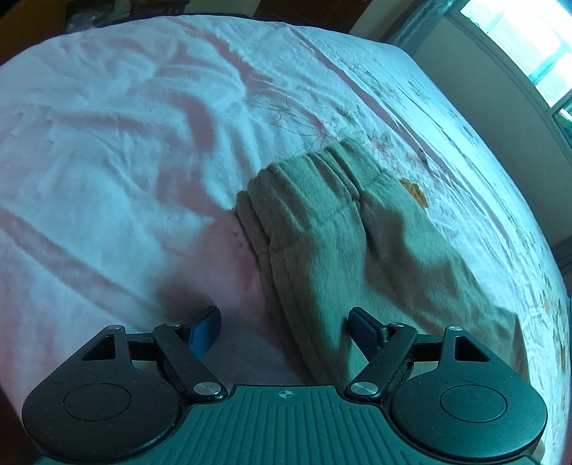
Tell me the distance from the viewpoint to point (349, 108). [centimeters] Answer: 33.4cm
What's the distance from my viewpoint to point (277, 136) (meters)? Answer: 0.236m
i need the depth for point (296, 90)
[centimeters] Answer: 29.4cm
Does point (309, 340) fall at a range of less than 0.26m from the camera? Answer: yep
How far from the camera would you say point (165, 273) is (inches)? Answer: 5.6in
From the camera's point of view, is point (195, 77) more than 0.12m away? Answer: yep
